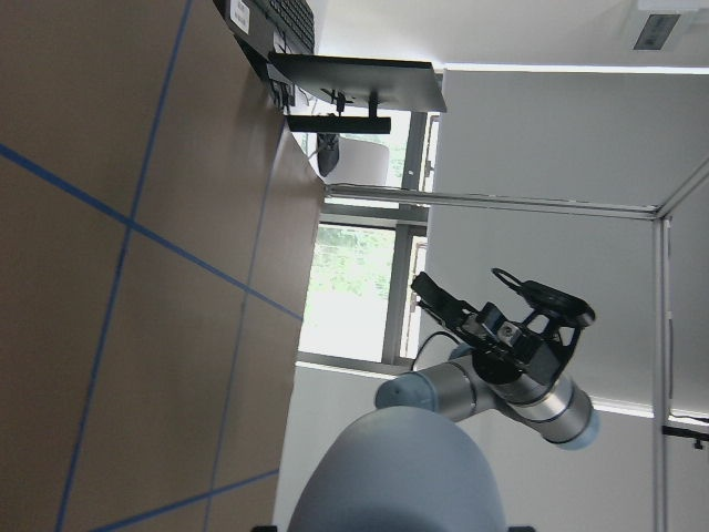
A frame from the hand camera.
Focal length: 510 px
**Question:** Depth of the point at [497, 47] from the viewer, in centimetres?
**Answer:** approximately 245.5 cm

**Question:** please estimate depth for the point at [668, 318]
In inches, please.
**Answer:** approximately 50.9 in

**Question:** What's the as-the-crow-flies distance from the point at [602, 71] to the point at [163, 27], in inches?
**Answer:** approximately 94.6 in

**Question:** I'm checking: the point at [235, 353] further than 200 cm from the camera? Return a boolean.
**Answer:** false

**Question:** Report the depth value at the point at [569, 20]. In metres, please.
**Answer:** approximately 2.226 m

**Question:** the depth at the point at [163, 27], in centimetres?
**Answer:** approximately 69.7 cm

